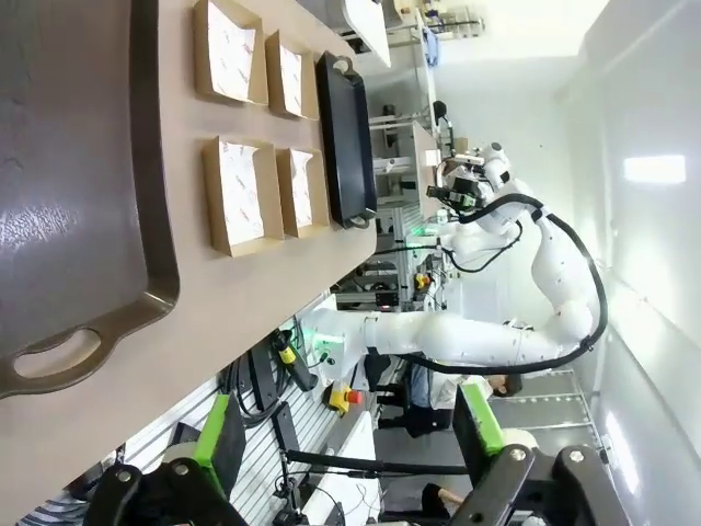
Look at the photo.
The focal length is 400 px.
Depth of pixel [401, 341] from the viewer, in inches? 39.3 inches.
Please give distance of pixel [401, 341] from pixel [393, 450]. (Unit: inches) 124.3 inches.
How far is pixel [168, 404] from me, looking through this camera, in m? 0.365 meters.
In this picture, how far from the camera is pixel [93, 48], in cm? 26.5 centimeters.
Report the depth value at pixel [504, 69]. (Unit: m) 3.896 meters.
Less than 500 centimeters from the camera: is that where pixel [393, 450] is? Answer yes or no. Yes.
